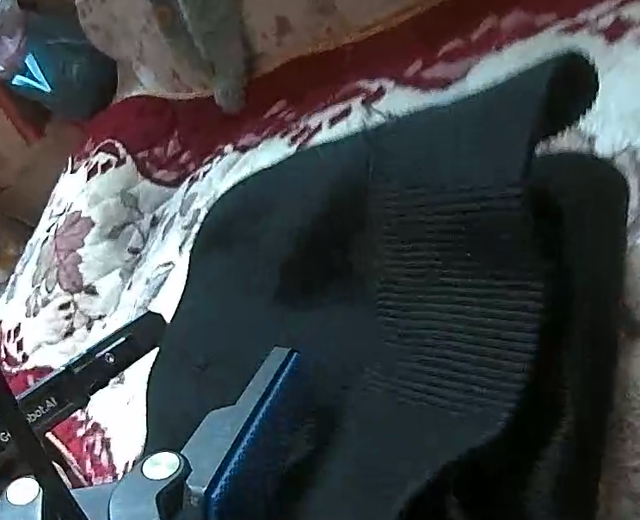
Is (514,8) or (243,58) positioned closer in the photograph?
(514,8)

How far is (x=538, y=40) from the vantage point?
0.803ft

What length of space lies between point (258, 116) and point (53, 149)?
1176 mm

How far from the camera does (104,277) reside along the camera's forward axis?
68.8 centimetres

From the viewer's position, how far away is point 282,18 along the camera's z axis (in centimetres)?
52.7

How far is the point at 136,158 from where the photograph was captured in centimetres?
73.4

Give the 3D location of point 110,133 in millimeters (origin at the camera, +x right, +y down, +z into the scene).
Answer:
(-342, -187, 781)

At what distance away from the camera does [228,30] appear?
569 mm

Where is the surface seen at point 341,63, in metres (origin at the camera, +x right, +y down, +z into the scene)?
(0.015, -0.183, 0.475)

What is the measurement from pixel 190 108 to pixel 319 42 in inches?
10.96

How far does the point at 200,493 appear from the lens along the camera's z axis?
0.256ft

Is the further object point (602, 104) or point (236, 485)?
point (602, 104)

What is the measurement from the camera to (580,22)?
0.229 meters

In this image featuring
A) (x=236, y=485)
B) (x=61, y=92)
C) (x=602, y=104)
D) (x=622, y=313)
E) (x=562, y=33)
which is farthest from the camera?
(x=61, y=92)

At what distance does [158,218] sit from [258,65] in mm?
245

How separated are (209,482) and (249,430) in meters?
0.016

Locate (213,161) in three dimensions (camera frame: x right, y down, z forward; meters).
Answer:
(-0.127, -0.110, 0.603)

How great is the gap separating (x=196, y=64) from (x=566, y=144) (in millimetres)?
605

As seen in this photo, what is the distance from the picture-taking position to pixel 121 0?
79.0 cm

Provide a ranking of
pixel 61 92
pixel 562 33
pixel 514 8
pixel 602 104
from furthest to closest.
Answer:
1. pixel 61 92
2. pixel 514 8
3. pixel 562 33
4. pixel 602 104

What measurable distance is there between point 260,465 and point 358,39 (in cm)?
45.4

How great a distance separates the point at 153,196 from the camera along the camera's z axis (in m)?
0.712

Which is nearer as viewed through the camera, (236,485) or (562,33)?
(236,485)
